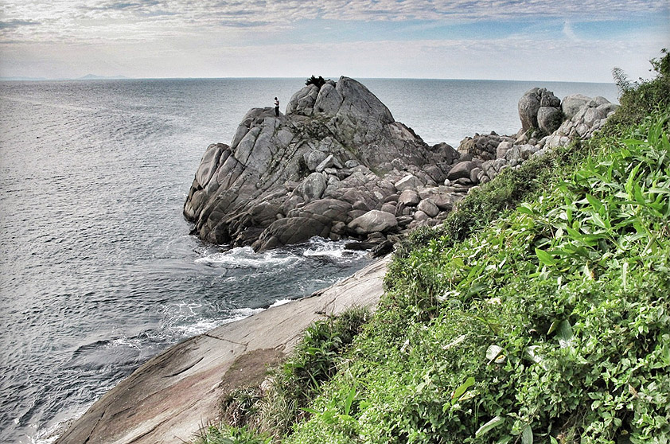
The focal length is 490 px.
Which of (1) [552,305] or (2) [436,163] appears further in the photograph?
(2) [436,163]

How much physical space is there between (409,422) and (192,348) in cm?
1001

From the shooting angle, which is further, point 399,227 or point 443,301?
point 399,227

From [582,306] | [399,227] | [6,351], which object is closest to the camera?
[582,306]

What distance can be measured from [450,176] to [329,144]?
9.45m

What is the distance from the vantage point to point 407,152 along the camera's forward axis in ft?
130

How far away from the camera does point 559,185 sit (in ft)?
25.4

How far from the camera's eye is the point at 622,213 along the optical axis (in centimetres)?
620

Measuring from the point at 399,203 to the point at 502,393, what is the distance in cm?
2609

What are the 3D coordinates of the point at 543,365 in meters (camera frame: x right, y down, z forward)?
(2.09, 1.44, 4.93)

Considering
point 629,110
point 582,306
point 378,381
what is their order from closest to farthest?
point 582,306 → point 378,381 → point 629,110

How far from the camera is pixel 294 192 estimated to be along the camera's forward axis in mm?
31547

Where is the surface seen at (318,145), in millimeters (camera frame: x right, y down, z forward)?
(-1216, -5726, 36656)

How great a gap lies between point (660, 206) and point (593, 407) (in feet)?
8.78

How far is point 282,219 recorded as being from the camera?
29.6 meters

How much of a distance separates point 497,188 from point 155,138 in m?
70.8

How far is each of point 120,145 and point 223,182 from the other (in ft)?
136

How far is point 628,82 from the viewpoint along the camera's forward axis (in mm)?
15750

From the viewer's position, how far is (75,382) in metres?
17.2

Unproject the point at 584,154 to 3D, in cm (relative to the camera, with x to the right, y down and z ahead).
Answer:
(507, -137, 999)

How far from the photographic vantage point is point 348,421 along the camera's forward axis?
6098 millimetres

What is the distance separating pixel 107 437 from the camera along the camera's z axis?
425 inches

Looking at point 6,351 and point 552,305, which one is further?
point 6,351
